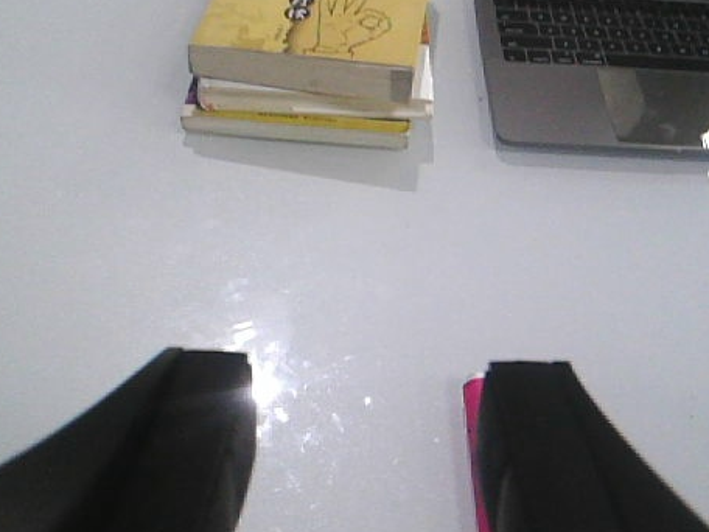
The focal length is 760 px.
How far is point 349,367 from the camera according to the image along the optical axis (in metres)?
0.41

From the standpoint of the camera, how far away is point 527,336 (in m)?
0.43

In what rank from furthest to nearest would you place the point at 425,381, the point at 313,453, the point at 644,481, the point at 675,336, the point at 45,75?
the point at 45,75 > the point at 675,336 > the point at 425,381 > the point at 313,453 > the point at 644,481

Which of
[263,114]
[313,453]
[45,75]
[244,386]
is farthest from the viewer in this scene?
[45,75]

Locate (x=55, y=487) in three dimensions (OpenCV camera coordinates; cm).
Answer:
(-3.0, 2.2, 7.8)

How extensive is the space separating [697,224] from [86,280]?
0.38m

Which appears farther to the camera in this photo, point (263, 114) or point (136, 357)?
point (263, 114)

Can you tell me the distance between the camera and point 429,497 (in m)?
0.37

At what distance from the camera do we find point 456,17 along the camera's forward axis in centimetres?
62.0

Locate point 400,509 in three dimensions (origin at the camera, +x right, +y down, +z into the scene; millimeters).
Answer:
(22, 114, 363)

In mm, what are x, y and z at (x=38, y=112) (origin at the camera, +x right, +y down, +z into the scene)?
(-212, -103, 516)

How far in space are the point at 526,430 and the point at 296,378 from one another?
1.026ft

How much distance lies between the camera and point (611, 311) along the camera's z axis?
441 mm

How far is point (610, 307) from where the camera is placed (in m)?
0.44

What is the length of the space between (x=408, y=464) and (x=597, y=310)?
149mm

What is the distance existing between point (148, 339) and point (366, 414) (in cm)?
12.3

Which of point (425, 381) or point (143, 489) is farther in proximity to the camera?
point (425, 381)

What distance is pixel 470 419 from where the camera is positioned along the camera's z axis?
0.38 m

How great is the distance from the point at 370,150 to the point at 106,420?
43.4 cm

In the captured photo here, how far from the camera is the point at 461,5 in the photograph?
2.073 ft

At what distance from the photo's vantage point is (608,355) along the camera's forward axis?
42.2 centimetres

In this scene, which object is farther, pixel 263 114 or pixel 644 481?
pixel 263 114

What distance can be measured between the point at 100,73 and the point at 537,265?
333 millimetres
